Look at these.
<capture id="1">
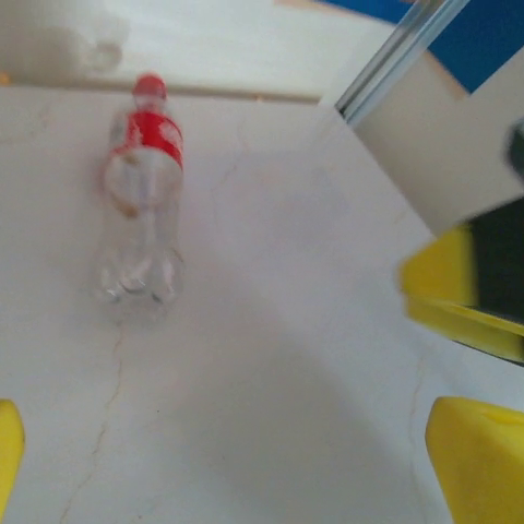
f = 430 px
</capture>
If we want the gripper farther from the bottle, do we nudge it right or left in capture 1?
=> right
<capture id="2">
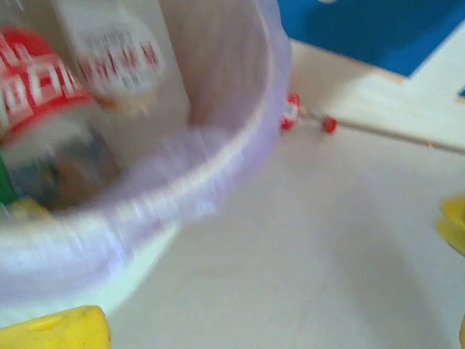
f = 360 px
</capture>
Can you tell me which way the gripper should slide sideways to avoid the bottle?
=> right
